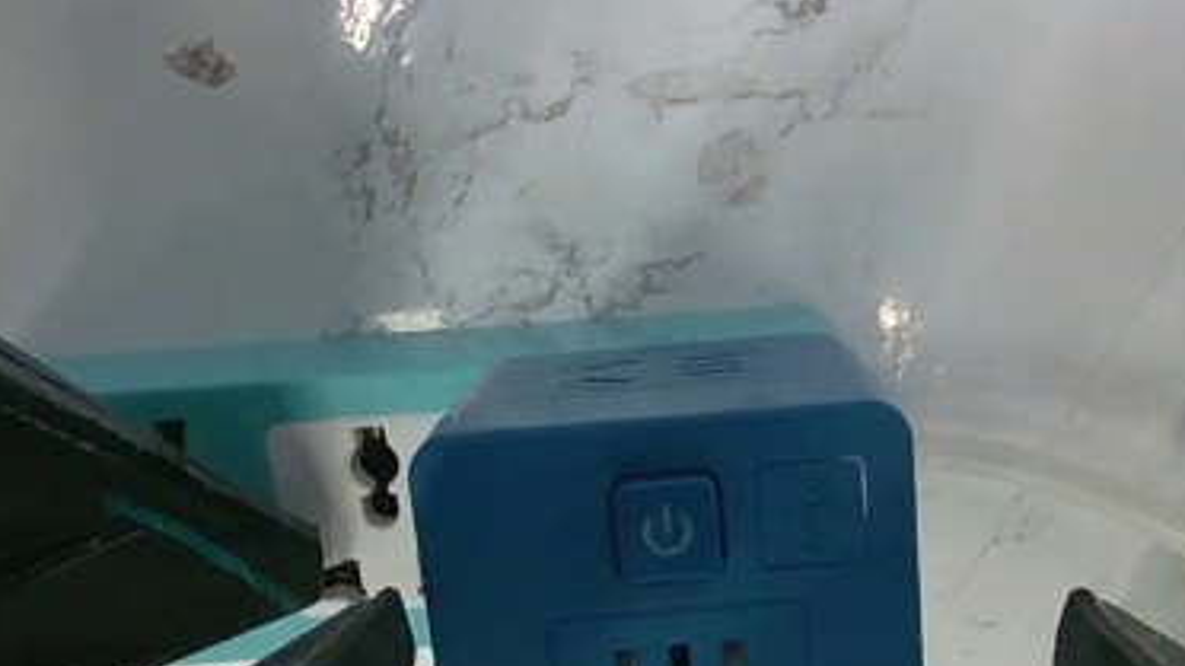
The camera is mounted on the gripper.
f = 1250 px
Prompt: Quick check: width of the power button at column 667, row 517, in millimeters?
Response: 12

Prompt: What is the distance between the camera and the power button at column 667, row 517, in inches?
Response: 5.7

